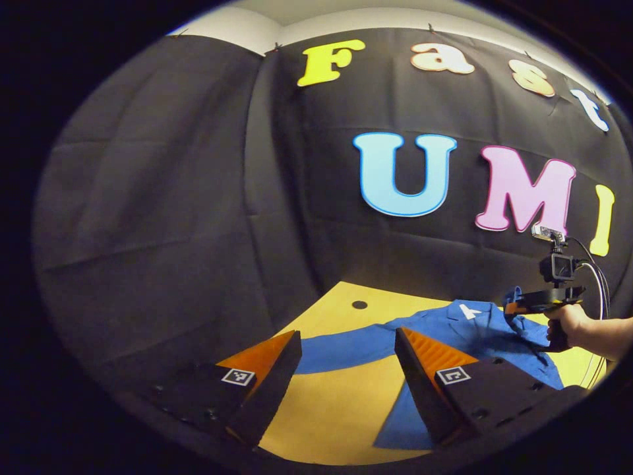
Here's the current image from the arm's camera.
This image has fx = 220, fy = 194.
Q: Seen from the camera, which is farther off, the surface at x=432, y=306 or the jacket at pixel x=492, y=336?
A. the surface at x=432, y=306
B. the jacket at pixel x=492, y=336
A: A.
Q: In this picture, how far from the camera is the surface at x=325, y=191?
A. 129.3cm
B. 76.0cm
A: B.
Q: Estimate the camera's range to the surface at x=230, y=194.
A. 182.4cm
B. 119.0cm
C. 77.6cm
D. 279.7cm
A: C.
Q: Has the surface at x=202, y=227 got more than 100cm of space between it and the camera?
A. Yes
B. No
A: B.
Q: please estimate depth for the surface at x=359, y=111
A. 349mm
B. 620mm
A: B.
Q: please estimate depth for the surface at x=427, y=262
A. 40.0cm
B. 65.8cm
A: B.
